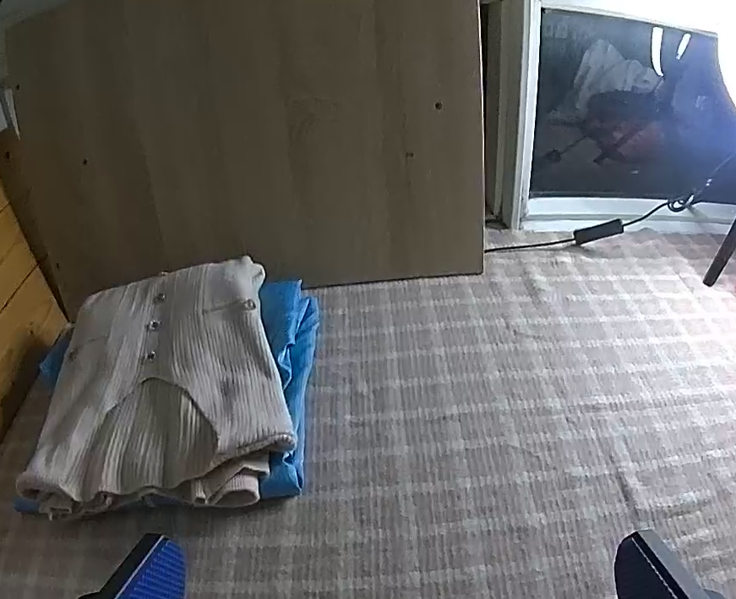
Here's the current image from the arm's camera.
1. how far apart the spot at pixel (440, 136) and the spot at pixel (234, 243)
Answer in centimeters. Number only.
25
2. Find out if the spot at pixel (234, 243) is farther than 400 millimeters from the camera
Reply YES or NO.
YES
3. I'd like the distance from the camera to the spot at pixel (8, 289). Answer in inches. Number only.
21
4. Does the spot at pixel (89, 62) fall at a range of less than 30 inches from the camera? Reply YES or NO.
YES
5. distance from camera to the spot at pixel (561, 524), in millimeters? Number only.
344
